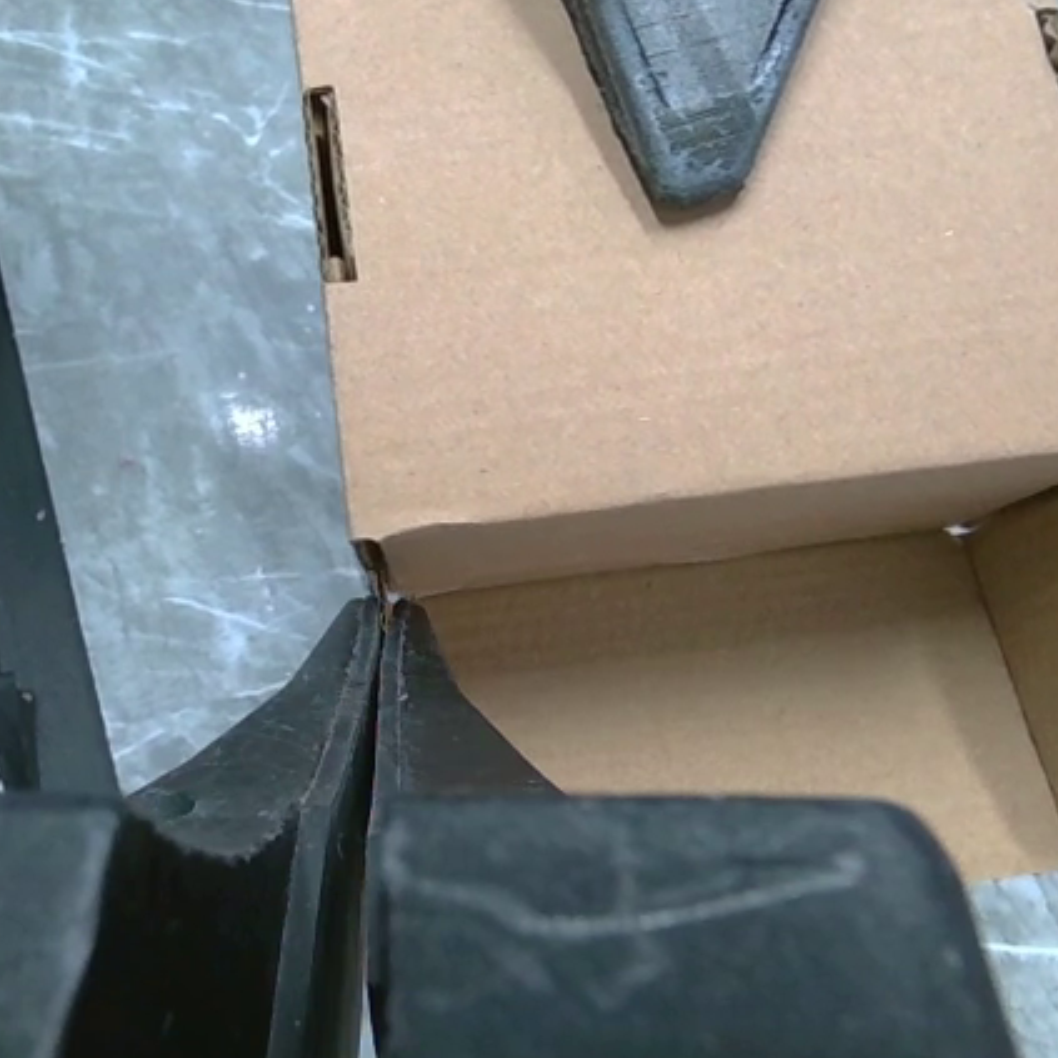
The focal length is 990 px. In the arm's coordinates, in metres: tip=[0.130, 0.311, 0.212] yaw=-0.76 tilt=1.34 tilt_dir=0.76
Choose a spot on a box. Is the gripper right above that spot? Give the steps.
Box: at (736, 496)
Where the gripper would land: (383, 627)
Gap right in the image ≈ 0.041 m
Gap up in the image ≈ 0.008 m
Image right, in the arm's axes = (cos(yaw), sin(yaw)) = (cos(-0.76), sin(-0.76)) = (0.725, -0.689)
Image up, in the arm's axes = (-sin(yaw), cos(yaw)) = (0.689, 0.725)
Move = gap right × image right + gap up × image up = 0.041 × (0.725, -0.689) + 0.008 × (0.689, 0.725) = (0.035, -0.022) m
New position = tip + move = (0.130, 0.311) + (0.035, -0.022) = (0.165, 0.289) m
Length of the move = √(0.035² + (-0.022)²) = 0.041 m
Lined up (within 0.02 m)? 0.041 ≥ 0.02, so no
